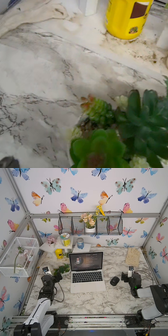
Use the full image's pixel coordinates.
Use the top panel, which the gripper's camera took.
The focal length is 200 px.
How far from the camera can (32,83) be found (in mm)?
299

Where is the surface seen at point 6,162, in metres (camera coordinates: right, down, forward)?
(-0.034, 0.032, 0.101)

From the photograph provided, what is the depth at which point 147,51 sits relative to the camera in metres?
0.340

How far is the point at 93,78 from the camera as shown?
31.4 cm

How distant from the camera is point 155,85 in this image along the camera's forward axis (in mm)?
316

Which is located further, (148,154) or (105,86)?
(105,86)

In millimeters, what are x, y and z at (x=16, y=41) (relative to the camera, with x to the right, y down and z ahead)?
(-111, -69, 343)

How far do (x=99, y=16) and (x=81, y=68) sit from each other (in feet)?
0.410

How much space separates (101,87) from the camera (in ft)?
1.001

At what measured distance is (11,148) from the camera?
0.814 ft

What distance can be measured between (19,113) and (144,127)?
0.160m

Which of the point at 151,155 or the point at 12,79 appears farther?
the point at 12,79

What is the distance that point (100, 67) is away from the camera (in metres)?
0.329

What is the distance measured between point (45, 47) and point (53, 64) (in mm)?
39

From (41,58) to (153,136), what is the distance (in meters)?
0.209

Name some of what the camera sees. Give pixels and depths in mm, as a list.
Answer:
- succulent dish (131, 134): 194 mm

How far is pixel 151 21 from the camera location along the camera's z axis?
1.306ft
